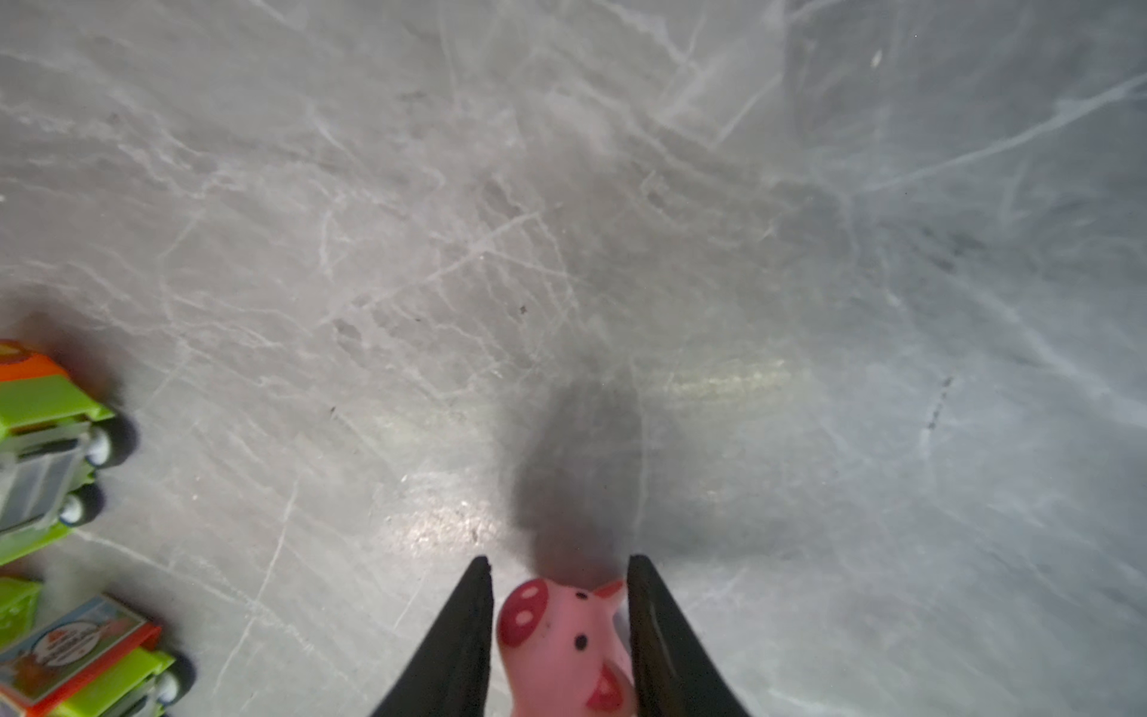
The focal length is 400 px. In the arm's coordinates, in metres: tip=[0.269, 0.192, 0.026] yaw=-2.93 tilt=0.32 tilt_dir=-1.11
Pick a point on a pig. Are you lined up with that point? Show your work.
Pig: at (565, 645)
Going straight down, the gripper lands at: (563, 578)
Error right in the picture: about 0.001 m
Error up in the picture: about -0.007 m
Picture right, in the arm's axes = (cos(yaw), sin(yaw)) = (cos(-2.93), sin(-2.93)) = (-0.978, -0.210)
Picture up, in the arm's axes = (-sin(yaw), cos(yaw)) = (0.210, -0.978)
Move = error right * picture right + error up * picture up = 0.001 * (-0.978, -0.210) + (-0.007) * (0.210, -0.978) = (-0.002, 0.007) m
Goal = tip + move = (0.269, 0.192) + (-0.002, 0.007) = (0.267, 0.199) m
Length of the move = sqrt((-0.002)^2 + 0.007^2) = 0.007 m
Lined up (within 0.02 m)? 0.007 < 0.02, so yes
